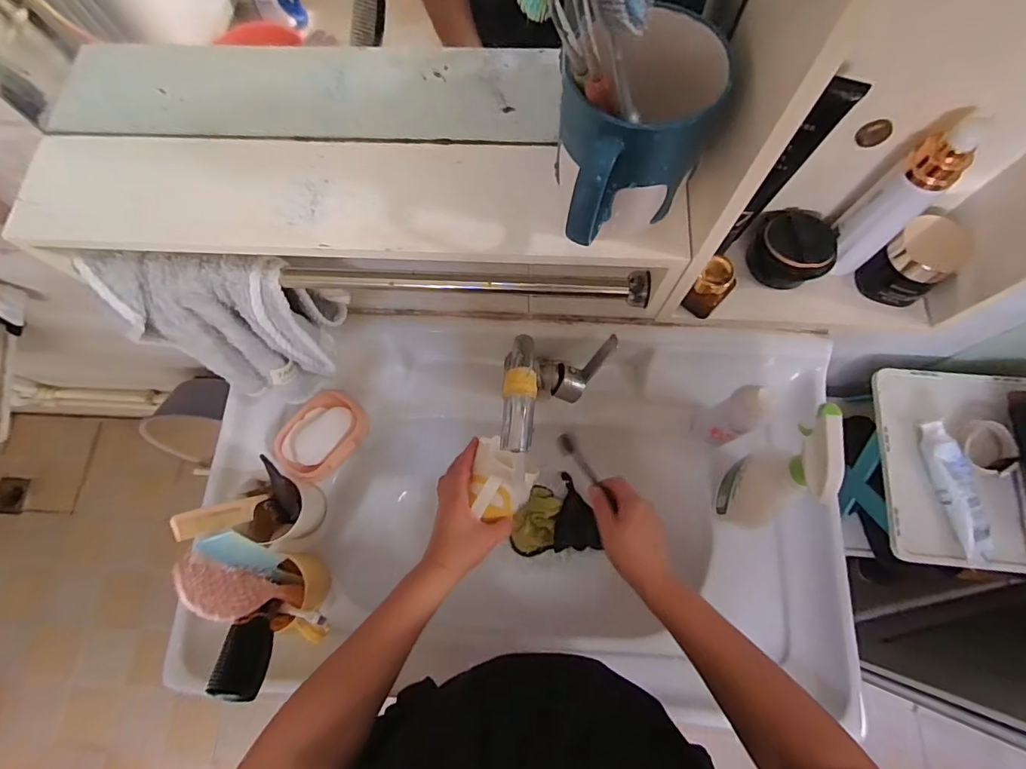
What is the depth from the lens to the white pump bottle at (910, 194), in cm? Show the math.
Edges: (834, 263), (990, 121)
Actual span parallel to the image plane ≈ 15.7 cm
Span in the image = √((990 - 834)² + (263 - 121)²) = 211 px
Focal length ≈ 480 px
Depth = focal length · actual span / span in the image = 480 · 15.7 / 211 = 35.7 cm
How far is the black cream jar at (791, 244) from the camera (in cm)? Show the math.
Edges: (746, 249), (837, 248)
Actual span parallel to the image plane ≈ 7.5 cm
Span in the image = √((837 - 746)² + (249 - 248)²) = 91 px
Depth = focal length · actual span / span in the image = 480 · 7.5 / 91 = 39.6 cm
